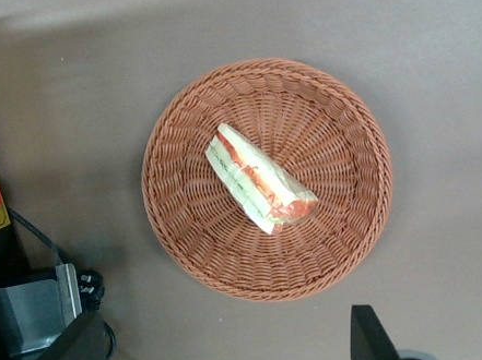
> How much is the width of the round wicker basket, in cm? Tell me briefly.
Looks like 29.5 cm.
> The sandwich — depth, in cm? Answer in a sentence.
It's roughly 44.6 cm from the lens.
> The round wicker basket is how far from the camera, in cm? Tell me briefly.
Roughly 53.9 cm from the viewpoint.
